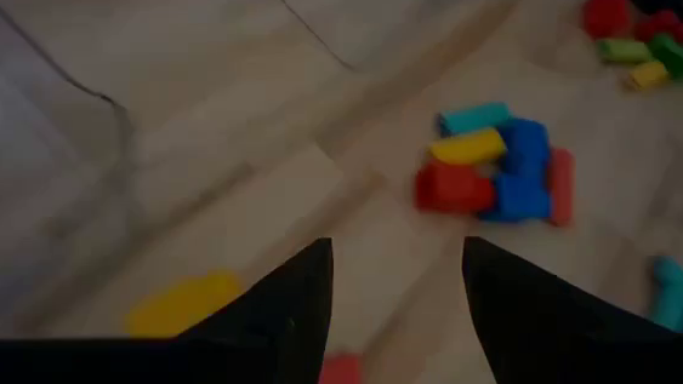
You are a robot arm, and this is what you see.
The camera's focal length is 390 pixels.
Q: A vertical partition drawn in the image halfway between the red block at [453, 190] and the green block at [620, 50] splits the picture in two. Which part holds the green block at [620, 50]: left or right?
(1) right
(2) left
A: 1
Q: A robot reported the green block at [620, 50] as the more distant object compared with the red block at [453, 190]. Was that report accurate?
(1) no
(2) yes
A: 2
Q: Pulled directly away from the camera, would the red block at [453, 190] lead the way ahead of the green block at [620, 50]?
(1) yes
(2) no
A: 2
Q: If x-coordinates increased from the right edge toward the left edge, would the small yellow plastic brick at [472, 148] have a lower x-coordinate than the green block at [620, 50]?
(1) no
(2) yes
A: 1
